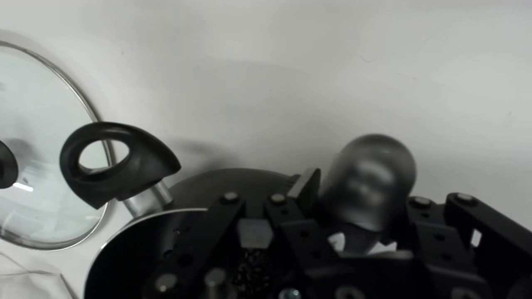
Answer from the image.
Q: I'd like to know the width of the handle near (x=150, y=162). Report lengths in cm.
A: Approximately 7.3 cm.
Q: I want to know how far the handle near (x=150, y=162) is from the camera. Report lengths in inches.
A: Approximately 8.3 in.
